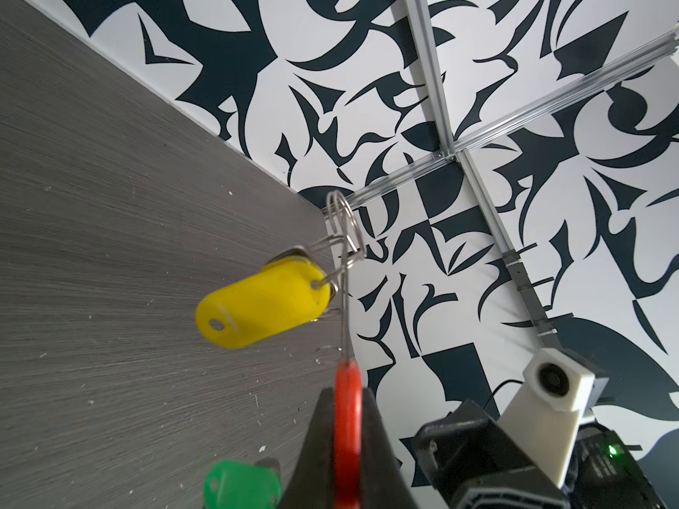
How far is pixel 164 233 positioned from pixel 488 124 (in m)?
0.806

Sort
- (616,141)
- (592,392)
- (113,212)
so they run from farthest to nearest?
(616,141)
(113,212)
(592,392)

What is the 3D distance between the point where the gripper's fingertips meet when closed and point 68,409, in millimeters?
280

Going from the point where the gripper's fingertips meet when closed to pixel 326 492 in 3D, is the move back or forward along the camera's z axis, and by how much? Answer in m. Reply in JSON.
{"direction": "back", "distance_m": 0.037}

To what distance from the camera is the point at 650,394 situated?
1.816ft

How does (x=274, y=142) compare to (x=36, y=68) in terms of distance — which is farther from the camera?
(x=274, y=142)

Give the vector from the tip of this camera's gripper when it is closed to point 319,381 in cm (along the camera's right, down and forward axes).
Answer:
(-3.9, 19.1, 48.7)

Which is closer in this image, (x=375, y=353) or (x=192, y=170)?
(x=192, y=170)

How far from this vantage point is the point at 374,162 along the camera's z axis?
80.1 cm

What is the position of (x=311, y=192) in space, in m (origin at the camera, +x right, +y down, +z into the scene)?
(-0.081, -0.176, 0.847)

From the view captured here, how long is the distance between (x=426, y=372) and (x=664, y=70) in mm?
881

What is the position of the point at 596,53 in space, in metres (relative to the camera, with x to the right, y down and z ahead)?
(0.589, -0.432, 0.625)

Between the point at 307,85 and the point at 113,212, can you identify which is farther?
the point at 307,85

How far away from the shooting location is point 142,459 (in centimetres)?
28.0

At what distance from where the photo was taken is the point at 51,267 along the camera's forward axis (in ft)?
0.862

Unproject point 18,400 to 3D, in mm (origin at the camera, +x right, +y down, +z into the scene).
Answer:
(-242, 102, 223)

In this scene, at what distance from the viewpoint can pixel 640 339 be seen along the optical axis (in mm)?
574

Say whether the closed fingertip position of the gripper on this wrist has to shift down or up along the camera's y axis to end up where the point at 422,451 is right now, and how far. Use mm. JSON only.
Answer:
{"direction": "down", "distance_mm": 79}

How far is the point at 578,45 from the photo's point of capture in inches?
23.40

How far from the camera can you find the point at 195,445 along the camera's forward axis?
0.327 metres

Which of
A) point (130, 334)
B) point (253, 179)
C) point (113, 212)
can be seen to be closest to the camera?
point (130, 334)

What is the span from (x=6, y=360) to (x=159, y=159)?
274mm

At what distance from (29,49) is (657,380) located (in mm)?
1077

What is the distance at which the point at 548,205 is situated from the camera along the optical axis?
27.28 inches

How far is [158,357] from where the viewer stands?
32.1 cm

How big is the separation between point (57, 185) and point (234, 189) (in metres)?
0.271

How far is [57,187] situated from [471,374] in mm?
802
